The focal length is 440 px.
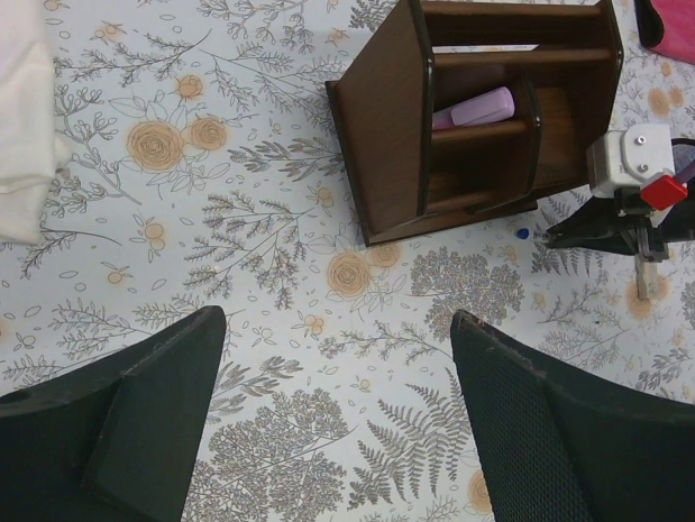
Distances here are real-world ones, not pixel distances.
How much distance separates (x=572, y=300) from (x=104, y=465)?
48.9 cm

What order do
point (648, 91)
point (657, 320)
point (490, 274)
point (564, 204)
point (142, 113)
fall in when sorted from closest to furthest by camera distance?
point (142, 113) → point (490, 274) → point (564, 204) → point (657, 320) → point (648, 91)

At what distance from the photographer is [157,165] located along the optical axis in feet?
1.072

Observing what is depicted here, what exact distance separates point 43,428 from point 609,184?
0.346 metres

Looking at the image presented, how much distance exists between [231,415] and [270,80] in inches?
10.74

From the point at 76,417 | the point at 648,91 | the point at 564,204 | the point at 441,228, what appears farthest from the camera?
the point at 648,91

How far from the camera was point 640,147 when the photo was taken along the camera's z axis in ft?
0.992

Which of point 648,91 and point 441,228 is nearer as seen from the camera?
point 441,228

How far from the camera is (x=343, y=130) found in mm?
372

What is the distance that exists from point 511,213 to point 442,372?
0.169 m

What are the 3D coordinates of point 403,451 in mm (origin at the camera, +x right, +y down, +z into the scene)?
(48, 164, 376)

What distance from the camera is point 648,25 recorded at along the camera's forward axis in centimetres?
56.9

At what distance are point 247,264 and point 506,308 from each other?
258mm

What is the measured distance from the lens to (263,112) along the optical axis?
0.364 m

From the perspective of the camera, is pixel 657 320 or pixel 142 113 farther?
pixel 657 320

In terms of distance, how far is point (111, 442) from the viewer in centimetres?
7.7

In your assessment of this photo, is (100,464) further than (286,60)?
No

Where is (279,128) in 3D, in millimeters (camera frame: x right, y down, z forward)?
(-57, -111, 368)

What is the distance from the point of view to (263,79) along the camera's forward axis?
368 millimetres

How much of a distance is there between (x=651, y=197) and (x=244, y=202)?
0.951ft

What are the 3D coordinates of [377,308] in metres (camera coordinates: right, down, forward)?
(0.026, 0.041, 0.383)

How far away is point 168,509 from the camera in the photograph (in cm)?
10.3

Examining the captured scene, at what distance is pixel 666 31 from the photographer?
0.577 m
